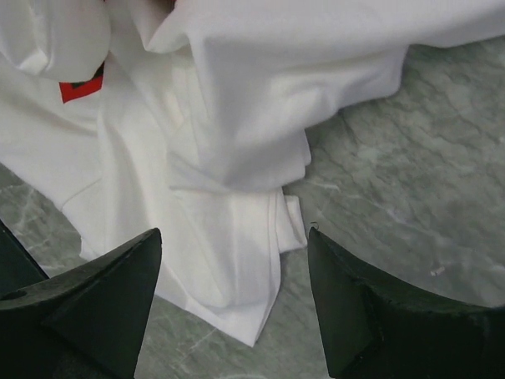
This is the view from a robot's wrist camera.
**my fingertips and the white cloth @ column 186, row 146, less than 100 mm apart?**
Yes

